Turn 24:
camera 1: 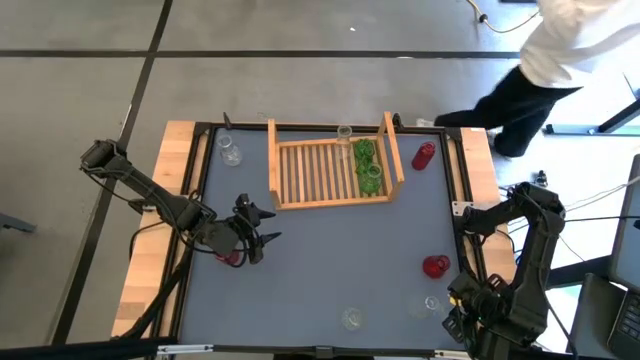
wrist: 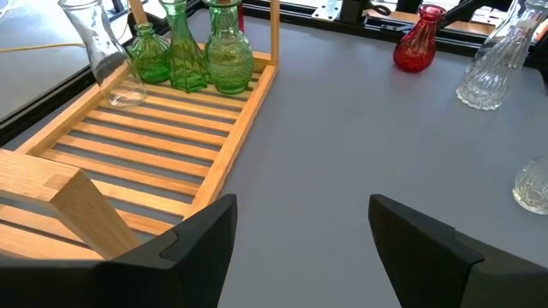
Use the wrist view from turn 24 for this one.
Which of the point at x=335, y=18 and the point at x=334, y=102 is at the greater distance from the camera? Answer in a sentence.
Given the point at x=335, y=18 and the point at x=334, y=102, the farther one from the lens is the point at x=335, y=18.
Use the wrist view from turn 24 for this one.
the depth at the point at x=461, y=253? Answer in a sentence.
The range from the camera to the point at x=461, y=253 is 6.2 centimetres.
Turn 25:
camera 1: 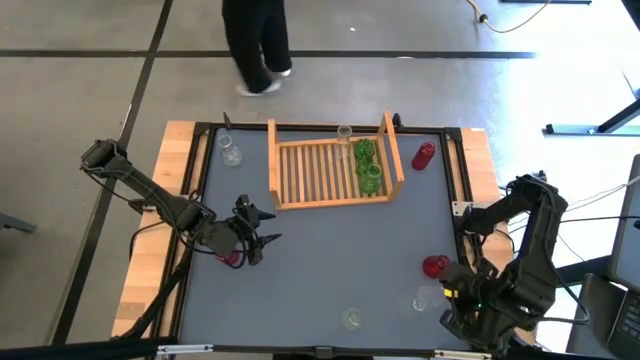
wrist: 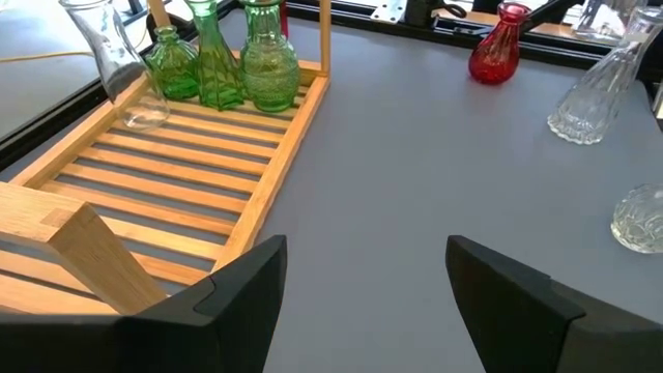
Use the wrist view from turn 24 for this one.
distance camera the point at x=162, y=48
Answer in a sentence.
The z-distance from the camera to the point at x=162, y=48 is 43.0 centimetres.
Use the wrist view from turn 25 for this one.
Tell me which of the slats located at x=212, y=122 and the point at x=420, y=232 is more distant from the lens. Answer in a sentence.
Out of the slats located at x=212, y=122 and the point at x=420, y=232, the one further from the camera is the slats located at x=212, y=122.
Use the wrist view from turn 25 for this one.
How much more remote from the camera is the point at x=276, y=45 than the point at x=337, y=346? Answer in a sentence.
Relative to the camera, the point at x=276, y=45 is deeper than the point at x=337, y=346 by 13.1 centimetres.
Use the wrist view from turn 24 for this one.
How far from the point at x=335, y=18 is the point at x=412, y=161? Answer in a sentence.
As the crow flies, the point at x=412, y=161 to the point at x=335, y=18 is 39.1 centimetres.
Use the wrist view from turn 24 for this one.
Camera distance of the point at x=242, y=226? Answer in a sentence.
The point at x=242, y=226 has a depth from the camera of 28.8 centimetres.
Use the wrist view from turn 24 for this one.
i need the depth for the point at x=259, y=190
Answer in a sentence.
The point at x=259, y=190 lies at roughly 31.8 centimetres from the camera.
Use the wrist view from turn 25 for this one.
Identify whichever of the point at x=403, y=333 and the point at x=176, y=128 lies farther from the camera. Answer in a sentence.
Of the pair the point at x=403, y=333 and the point at x=176, y=128, the one farther out is the point at x=176, y=128.
